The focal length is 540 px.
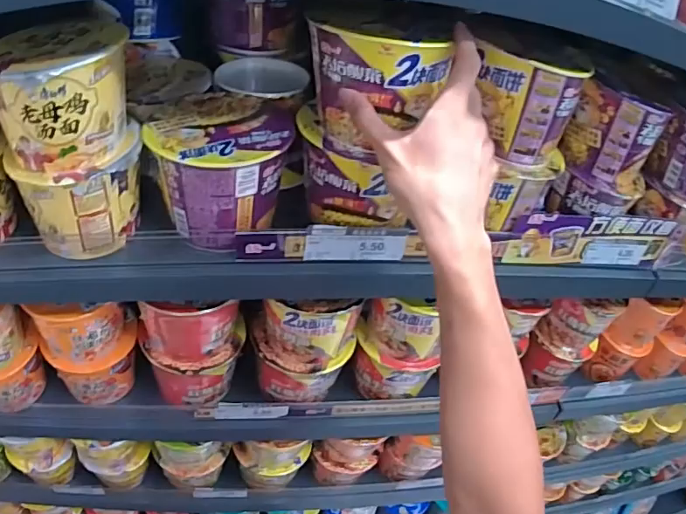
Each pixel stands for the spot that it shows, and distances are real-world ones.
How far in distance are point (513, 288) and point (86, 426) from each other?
59.7cm

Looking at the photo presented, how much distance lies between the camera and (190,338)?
627mm

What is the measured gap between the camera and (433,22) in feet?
1.485

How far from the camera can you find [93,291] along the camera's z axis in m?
0.536

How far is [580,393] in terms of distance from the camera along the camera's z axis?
0.821m

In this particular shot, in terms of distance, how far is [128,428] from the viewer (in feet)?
2.191

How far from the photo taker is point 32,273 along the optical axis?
1.643ft

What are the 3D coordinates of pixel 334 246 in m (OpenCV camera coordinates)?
(-0.008, -0.010, 0.520)

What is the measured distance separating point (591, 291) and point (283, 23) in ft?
1.670

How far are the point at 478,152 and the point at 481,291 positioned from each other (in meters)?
0.104

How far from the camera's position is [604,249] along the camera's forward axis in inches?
23.40

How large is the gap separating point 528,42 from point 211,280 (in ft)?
1.341

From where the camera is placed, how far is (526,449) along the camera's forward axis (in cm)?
37.7

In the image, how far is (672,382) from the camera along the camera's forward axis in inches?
35.59

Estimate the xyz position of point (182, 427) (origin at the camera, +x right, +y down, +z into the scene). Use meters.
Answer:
(-0.214, 0.235, 0.690)

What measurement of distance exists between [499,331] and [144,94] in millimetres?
421

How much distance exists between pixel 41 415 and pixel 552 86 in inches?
28.70

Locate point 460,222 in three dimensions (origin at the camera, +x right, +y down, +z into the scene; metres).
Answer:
(0.088, -0.027, 0.395)
